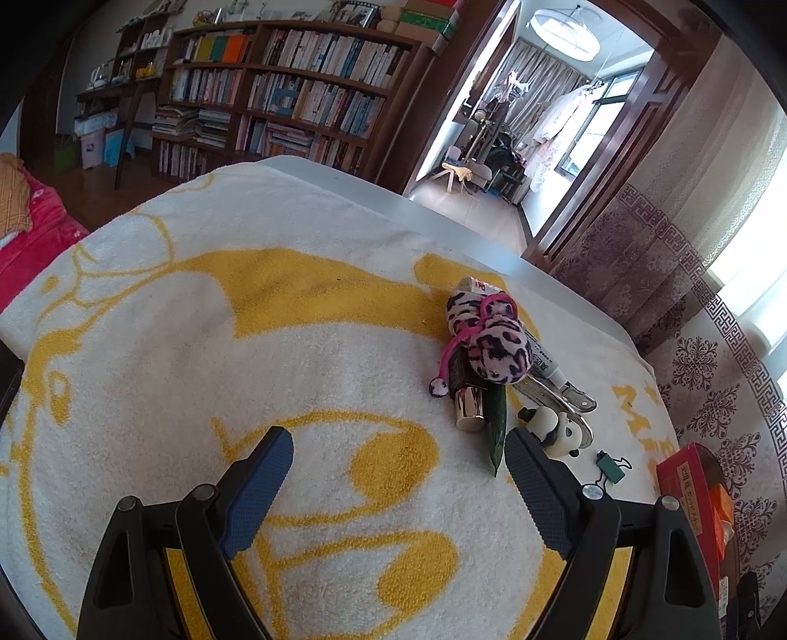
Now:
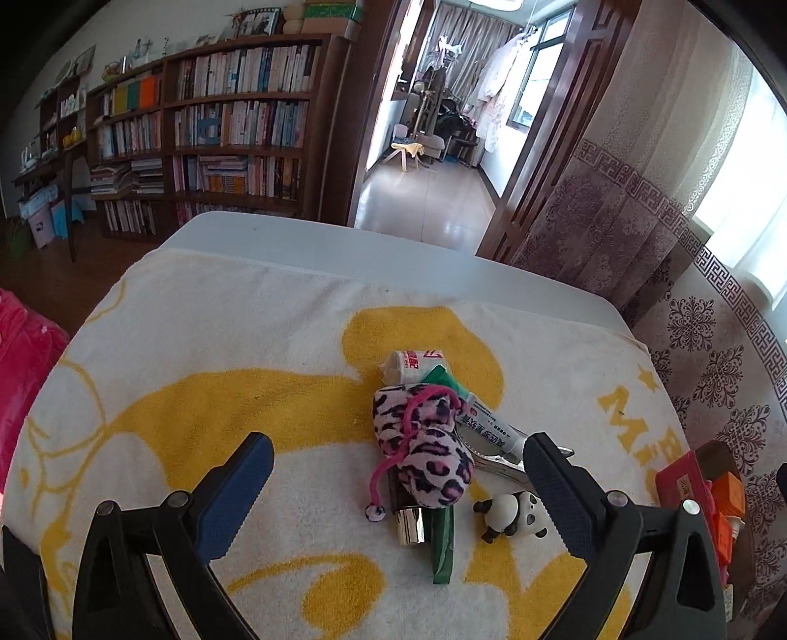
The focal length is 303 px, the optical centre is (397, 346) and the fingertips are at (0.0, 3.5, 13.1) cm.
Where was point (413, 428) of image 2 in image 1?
[489, 313]
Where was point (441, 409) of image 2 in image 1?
[508, 310]
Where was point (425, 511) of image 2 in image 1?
[486, 392]
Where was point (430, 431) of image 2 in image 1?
[504, 315]
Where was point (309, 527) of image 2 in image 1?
[373, 386]
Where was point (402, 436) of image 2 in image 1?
[478, 318]
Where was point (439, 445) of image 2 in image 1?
[512, 323]
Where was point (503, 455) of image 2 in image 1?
[543, 380]
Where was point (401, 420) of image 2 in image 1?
[477, 309]
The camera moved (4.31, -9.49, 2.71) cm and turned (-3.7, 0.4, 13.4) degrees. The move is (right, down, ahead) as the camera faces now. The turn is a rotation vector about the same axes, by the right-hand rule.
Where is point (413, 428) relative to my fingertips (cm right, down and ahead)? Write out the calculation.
Same point in image 1: (489, 313)
Lens distortion: small
With the camera's turn undone = (489, 313) rotated by (3.7, -0.4, -13.4) degrees = (475, 273)
Parallax in y = 273 - 428 = -155 px
Pixels from centre = 273 - 346 = -73 px
Depth = (focal length * move down - pixels from centre * move ahead) / parallax = (303 * (-9.49) - (-73) * 2.71) / (-155) = (-2875.47 - (-197.83)) / (-155) = -2677.64 / (-155) = 17.3 cm
Right of the camera = (x - centre x) * depth / focal length = (413 - 397) * 17.3 / 303 = 0.9 cm
Down from the camera = (y - centre y) * depth / focal length = (428 - 346) * 17.3 / 303 = 4.7 cm
From the fingertips = (right, down, depth) - fingertips = (0.9, 4.7, 17.3) - (0.0, 3.5, 13.1) = (0.9, 1.2, 4.2) cm
Between the fingers? no
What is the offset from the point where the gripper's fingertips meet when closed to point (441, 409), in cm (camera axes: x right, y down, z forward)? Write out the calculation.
Same point in image 1: (508, 310)
Lens distortion: small
With the camera's turn undone = (508, 310) rotated by (3.7, -0.4, -13.4) degrees = (493, 265)
Parallax in y = 265 - 409 = -144 px
Pixels from centre = 265 - 346 = -81 px
Depth = (focal length * move down - pixels from centre * move ahead) / parallax = (303 * (-9.49) - (-81) * 2.71) / (-144) = (-2875.47 - (-219.51)) / (-144) = -2655.96 / (-144) = 18.4 cm
Right of the camera ~ 2.7 cm
Down from the camera ~ 4.0 cm
From the fingertips = (right, down, depth) - fingertips = (2.7, 4.0, 18.4) - (0.0, 3.5, 13.1) = (2.7, 0.5, 5.3) cm
Between the fingers? no
